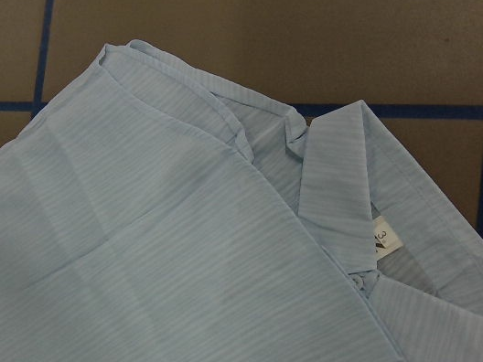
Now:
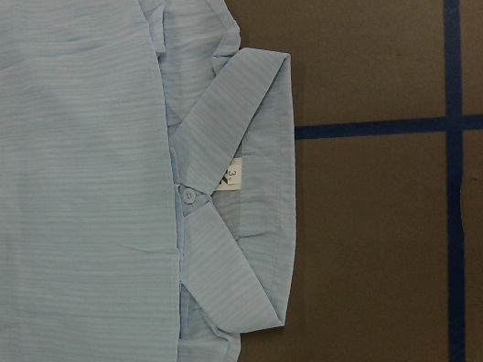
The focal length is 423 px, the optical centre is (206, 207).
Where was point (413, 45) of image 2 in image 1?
[463, 31]
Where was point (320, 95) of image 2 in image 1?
[363, 74]
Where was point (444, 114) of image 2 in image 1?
out of view
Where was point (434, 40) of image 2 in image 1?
out of view
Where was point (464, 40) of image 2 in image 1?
out of view
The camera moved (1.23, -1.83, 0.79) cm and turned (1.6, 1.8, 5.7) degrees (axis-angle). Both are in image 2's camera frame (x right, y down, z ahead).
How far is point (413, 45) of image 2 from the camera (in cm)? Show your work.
In image 1: (463, 31)
Lens distortion: small
With the camera's turn undone = (463, 31) rotated by (-1.6, -1.8, -5.7) degrees = (425, 24)
Shift in y = 24 - 45 = -21 px
Pixels from centre = 24 - 207 = -183 px
Depth = (focal length * move down - pixels from centre * move ahead) / shift = (423 * (-1.83) - (-183) * 0.79) / (-21) = (-774.09 - (-144.57)) / (-21) = -629.52 / (-21) = 30.0 cm
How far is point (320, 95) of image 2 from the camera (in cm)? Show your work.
In image 1: (363, 74)
Lens distortion: small
With the camera's turn undone = (363, 74) rotated by (-1.6, -1.8, -5.7) degrees = (334, 74)
Shift in y = 74 - 95 = -21 px
Pixels from centre = 74 - 207 = -133 px
Depth = (focal length * move down - pixels from centre * move ahead) / shift = (423 * (-1.83) - (-133) * 0.79) / (-21) = (-774.09 - (-105.07)) / (-21) = -669.02 / (-21) = 31.9 cm
